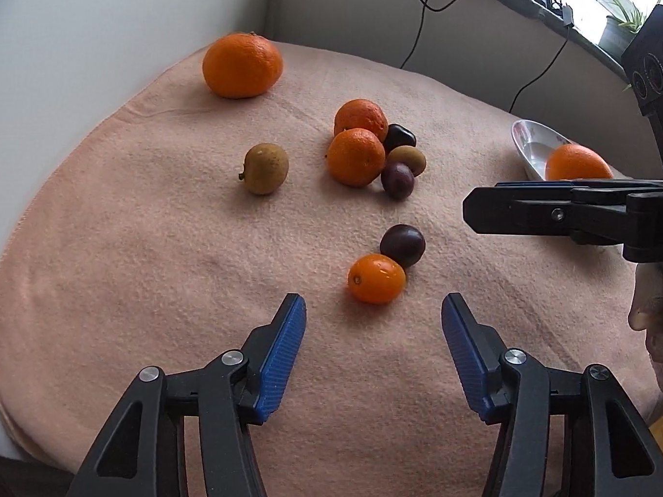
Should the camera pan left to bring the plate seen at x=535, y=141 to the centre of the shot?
no
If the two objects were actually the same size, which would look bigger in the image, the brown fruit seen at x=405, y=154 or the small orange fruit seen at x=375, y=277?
the small orange fruit
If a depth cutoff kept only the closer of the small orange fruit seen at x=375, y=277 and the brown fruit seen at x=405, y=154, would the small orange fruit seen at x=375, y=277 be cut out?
no
